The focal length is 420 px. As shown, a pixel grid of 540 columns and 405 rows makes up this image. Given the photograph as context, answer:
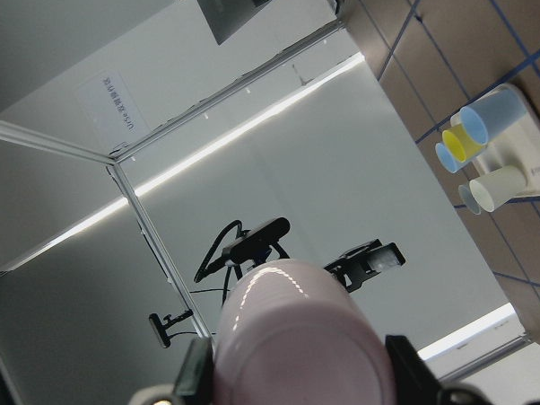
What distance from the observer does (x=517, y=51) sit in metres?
0.663

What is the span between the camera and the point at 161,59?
2.879 meters

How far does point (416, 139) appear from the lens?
131.4cm

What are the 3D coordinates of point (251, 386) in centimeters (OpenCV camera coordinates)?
(-0.6, 5.9, 13.2)

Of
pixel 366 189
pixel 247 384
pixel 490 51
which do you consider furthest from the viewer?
pixel 366 189

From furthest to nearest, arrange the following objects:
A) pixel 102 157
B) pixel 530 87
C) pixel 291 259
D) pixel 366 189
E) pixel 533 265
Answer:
pixel 366 189, pixel 102 157, pixel 533 265, pixel 530 87, pixel 291 259

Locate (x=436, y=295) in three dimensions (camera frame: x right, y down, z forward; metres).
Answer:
(0.996, 0.559, 2.499)

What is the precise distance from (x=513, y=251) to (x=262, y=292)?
44.55 inches

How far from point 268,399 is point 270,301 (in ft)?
0.100

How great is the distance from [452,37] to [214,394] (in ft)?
2.838

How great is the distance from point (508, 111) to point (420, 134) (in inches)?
22.07

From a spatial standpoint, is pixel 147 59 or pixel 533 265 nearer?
pixel 533 265

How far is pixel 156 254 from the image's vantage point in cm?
143.4

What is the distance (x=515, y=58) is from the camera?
2.222ft

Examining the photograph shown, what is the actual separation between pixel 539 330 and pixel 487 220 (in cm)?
38.2

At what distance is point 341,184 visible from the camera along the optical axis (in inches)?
101.69

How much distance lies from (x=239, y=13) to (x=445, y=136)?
685 millimetres

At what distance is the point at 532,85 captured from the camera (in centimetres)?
67.3

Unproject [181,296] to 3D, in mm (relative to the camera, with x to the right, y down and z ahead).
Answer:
(-302, 322, 1423)

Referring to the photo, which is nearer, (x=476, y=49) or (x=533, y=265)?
(x=476, y=49)

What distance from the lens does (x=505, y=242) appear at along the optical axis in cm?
110.2

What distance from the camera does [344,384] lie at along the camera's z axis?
0.131m

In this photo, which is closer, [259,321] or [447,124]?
[259,321]
